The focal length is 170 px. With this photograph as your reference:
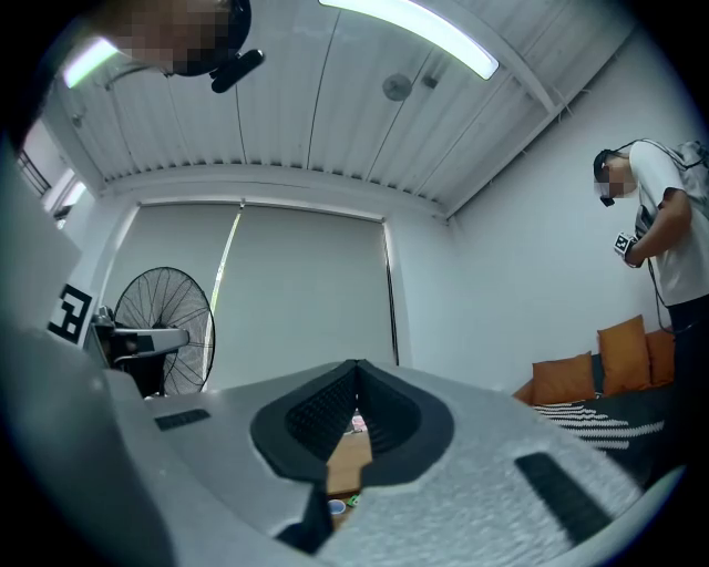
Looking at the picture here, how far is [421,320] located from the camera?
1.54 m

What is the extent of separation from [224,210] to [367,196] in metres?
1.72

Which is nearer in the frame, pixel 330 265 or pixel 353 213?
pixel 330 265

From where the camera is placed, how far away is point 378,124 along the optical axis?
4.152 ft

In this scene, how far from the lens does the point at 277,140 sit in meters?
1.33

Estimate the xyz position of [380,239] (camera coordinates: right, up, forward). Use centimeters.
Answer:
(30.5, 47.8, 206.1)

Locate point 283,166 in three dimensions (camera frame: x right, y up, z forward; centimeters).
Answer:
(-85.7, 129.6, 164.3)

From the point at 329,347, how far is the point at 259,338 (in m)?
0.62

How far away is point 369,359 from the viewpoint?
1499 millimetres

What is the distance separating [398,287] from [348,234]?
84.7 cm

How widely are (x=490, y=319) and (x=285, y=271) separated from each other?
2.33 metres

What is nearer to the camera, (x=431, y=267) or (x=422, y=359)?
(x=422, y=359)

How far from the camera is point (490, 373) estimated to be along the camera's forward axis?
1461 mm

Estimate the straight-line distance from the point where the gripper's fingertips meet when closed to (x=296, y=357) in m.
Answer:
1.46

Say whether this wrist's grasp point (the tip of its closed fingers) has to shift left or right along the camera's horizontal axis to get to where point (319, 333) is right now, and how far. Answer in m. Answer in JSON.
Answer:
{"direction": "left", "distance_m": 0.327}

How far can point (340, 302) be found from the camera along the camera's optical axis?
1613 millimetres

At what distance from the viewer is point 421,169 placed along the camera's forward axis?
68.80 inches

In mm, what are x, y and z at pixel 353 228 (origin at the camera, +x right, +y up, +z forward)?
(-30, 600, 1993)

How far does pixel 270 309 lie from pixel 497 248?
2.52 metres

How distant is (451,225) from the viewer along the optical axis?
2240 mm

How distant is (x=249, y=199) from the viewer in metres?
1.67

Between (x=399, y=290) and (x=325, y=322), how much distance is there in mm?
818

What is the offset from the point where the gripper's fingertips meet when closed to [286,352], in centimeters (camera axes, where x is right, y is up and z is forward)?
(-59.6, -59.6, 119.3)

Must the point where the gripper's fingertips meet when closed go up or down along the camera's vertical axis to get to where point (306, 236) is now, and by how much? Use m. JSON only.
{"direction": "up", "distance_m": 0.504}

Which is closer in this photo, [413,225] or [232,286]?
[232,286]
